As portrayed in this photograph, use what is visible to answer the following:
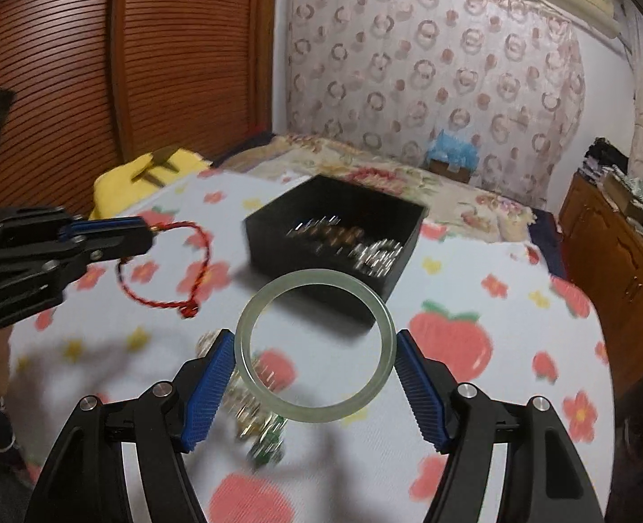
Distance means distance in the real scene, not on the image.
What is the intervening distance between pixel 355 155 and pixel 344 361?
1.313m

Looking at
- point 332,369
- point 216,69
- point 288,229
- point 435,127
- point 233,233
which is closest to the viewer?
point 332,369

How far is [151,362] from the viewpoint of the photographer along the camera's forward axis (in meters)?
0.174

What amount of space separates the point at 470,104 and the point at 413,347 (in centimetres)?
205.1

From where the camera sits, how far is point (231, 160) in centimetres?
104.9

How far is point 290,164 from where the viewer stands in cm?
113.2

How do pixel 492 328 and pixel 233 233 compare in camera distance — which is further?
pixel 233 233

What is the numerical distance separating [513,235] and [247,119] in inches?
51.17

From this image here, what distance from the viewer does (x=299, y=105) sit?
79.49 inches

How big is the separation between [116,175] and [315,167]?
2.796ft

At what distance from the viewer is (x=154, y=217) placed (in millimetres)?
331

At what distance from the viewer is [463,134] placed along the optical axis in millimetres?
1642

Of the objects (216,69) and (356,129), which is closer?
(216,69)

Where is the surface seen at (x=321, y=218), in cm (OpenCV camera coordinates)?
(0.0, -5.1, 32.2)

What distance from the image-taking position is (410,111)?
1.714 m

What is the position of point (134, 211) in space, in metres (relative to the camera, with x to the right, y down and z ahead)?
(-0.284, -0.078, 0.346)

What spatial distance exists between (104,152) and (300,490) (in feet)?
3.252

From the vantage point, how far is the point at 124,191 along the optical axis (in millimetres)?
510

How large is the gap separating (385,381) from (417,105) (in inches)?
81.04

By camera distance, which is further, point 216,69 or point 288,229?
point 216,69

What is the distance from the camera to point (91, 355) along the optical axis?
0.164 metres

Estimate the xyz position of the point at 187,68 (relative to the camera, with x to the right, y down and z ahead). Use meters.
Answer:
(-0.497, -0.726, 0.754)

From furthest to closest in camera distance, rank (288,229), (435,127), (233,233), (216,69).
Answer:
1. (435,127)
2. (216,69)
3. (233,233)
4. (288,229)
